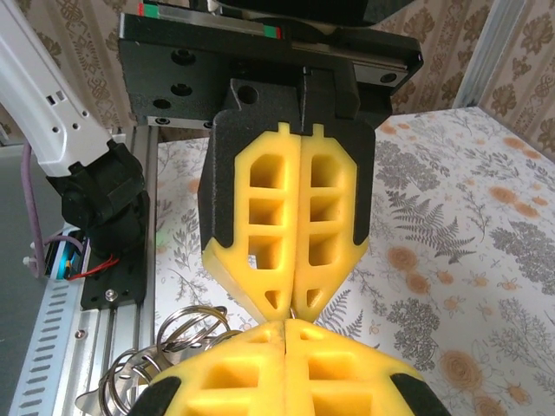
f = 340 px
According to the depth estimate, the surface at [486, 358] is 359 mm from the camera.
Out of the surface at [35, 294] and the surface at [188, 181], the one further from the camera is the surface at [188, 181].
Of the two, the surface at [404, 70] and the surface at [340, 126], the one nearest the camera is the surface at [340, 126].
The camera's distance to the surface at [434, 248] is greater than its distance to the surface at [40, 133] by 150 mm.
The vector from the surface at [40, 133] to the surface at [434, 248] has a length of 484 mm.
